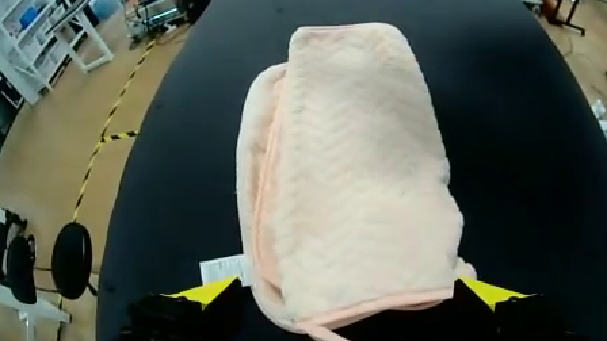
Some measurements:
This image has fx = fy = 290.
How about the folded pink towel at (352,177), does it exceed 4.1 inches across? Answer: Yes
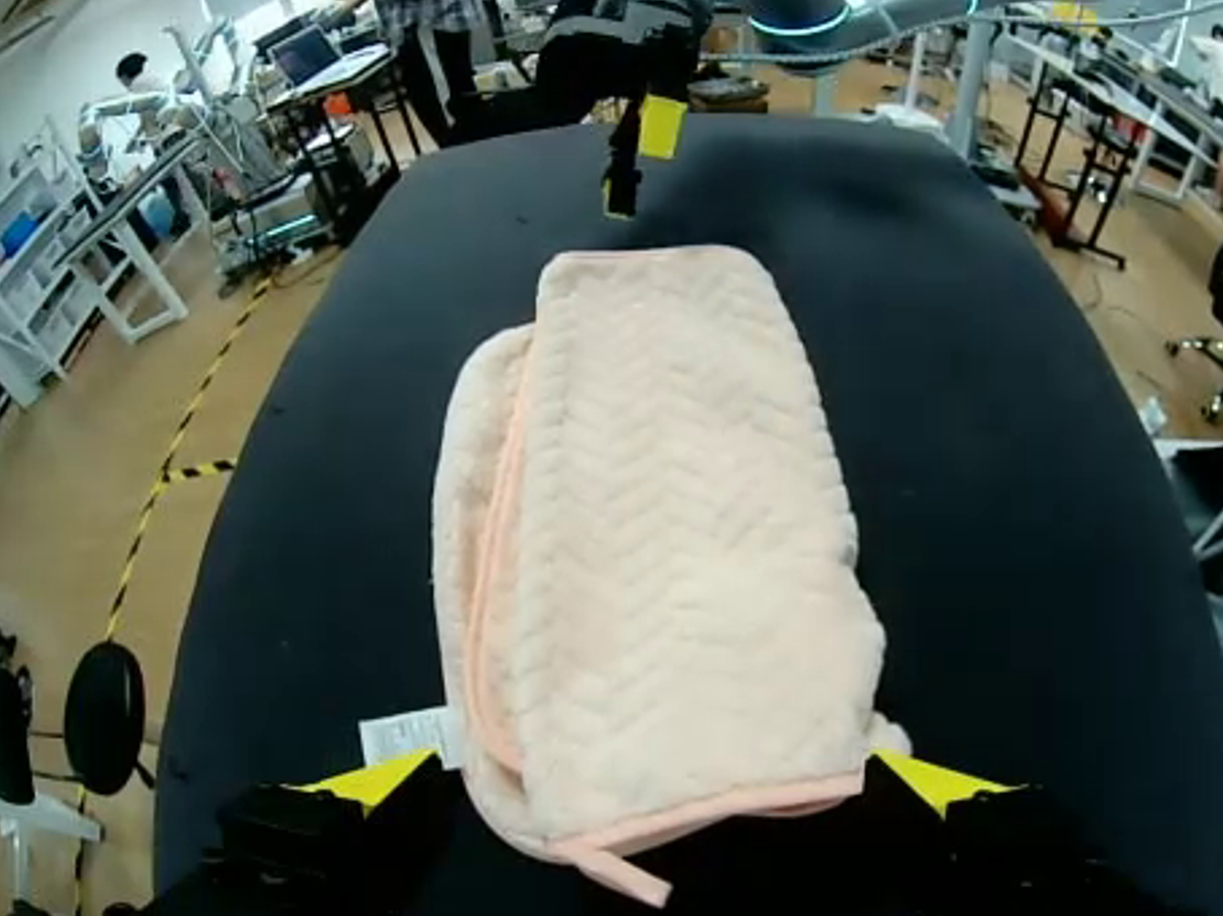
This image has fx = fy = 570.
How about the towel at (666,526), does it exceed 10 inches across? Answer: No
